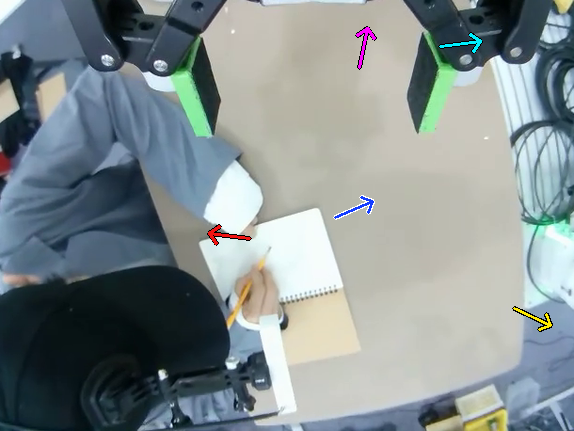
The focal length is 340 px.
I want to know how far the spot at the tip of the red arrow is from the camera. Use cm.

~55.6 centimeters

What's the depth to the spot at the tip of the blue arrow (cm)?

~50.9 centimeters

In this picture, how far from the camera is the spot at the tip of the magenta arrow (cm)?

~43.9 centimeters

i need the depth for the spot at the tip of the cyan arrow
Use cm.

~8.0 centimeters

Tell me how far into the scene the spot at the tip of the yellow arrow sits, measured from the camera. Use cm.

~143.6 centimeters

